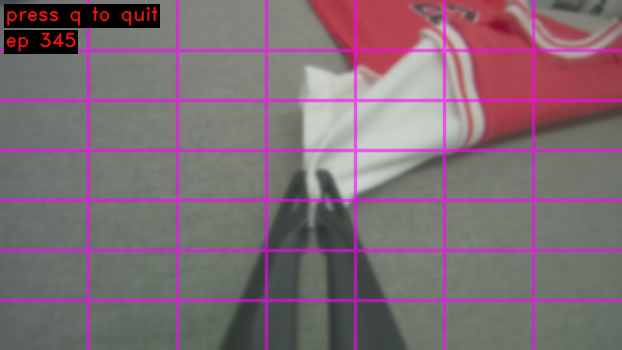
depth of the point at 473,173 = 162 millimetres
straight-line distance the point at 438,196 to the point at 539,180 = 79 millimetres
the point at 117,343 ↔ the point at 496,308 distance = 171 millimetres
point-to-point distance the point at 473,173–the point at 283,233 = 143 millimetres
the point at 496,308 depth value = 128 millimetres
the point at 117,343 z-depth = 98 millimetres
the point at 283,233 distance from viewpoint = 72 millimetres
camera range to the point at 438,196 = 151 millimetres
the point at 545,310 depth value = 131 millimetres
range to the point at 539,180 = 168 millimetres
